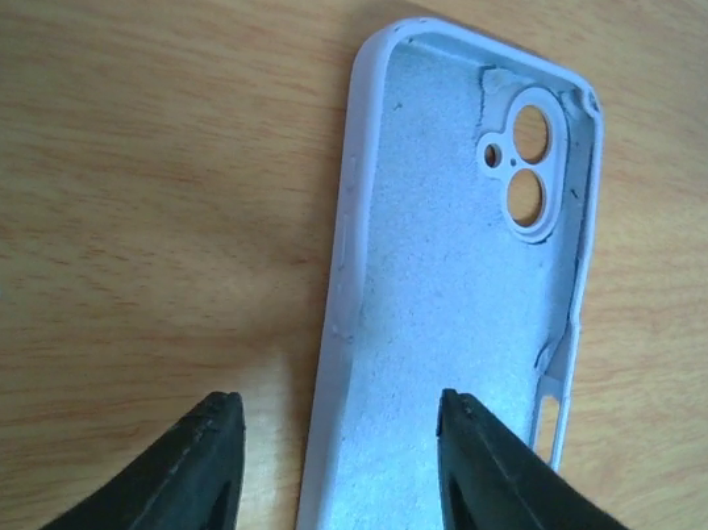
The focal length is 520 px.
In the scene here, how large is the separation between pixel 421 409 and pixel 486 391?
22 mm

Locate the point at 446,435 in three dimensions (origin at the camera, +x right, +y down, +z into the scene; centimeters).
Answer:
(1.7, 3.1, 9.6)

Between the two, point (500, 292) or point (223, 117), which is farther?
point (500, 292)

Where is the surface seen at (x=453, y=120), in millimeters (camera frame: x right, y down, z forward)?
(25, -36, 127)

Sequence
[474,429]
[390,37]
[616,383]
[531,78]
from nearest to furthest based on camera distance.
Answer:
[474,429] < [390,37] < [531,78] < [616,383]

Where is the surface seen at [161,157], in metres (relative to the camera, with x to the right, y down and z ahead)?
(-0.036, -0.020, 0.094)

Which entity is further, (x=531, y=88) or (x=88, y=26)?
(x=531, y=88)

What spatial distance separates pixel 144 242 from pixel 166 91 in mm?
29

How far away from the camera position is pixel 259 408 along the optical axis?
112 millimetres

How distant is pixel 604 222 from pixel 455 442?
0.11 m

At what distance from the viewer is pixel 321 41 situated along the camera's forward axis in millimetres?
108

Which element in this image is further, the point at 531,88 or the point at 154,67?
the point at 531,88

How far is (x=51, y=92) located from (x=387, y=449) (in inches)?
4.15

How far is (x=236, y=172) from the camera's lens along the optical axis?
102 millimetres

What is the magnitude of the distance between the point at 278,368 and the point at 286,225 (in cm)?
3.1

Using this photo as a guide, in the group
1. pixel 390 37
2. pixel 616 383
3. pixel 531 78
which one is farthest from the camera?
pixel 616 383

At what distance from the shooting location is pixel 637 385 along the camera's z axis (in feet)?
0.62

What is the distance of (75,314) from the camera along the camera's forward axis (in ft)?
0.30

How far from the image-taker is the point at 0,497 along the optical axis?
88mm

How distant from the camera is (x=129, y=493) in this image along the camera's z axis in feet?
0.20

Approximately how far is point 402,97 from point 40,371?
3.62 inches

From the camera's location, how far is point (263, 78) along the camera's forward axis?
4.04 inches

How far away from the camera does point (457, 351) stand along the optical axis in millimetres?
136
